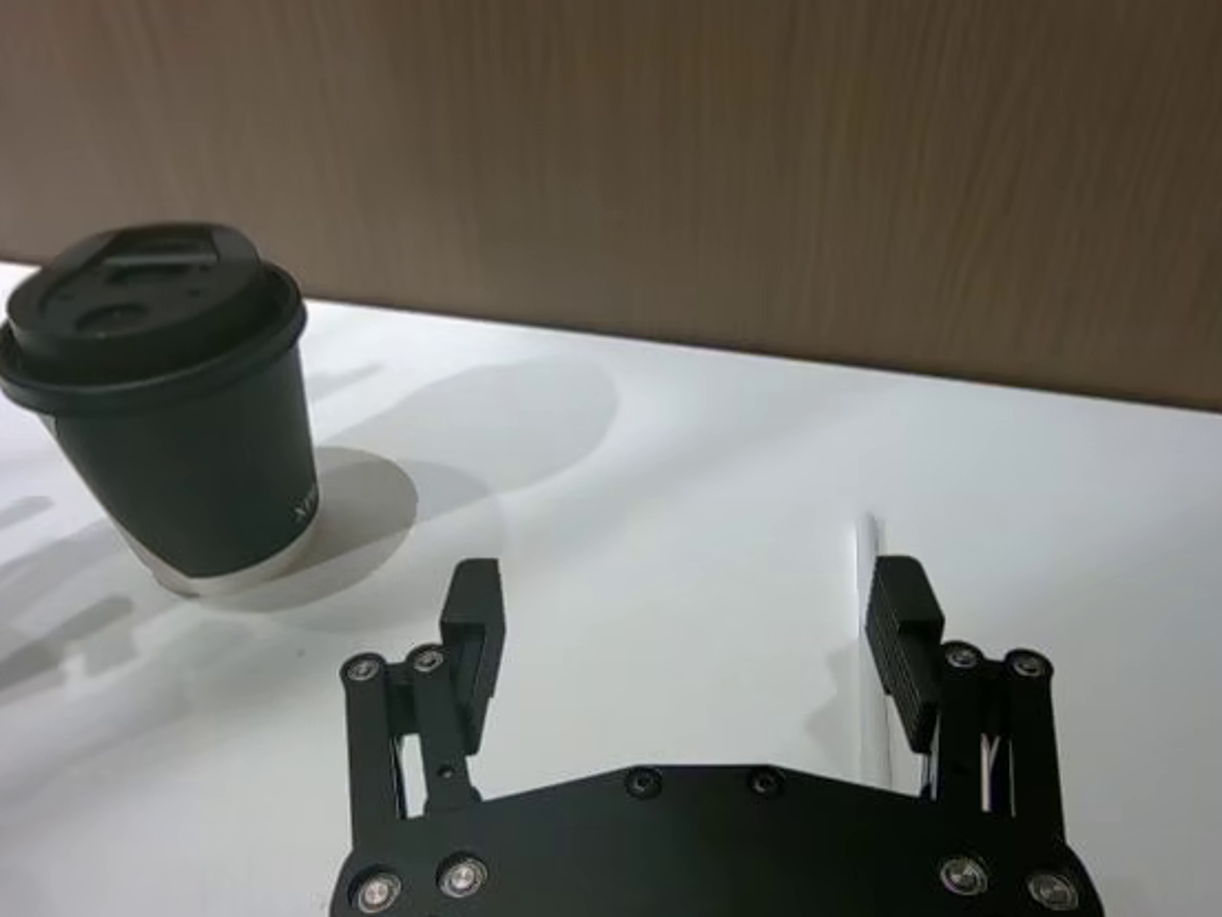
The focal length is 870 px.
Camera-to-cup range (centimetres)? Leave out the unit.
24.2
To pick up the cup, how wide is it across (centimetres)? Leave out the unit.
11.8
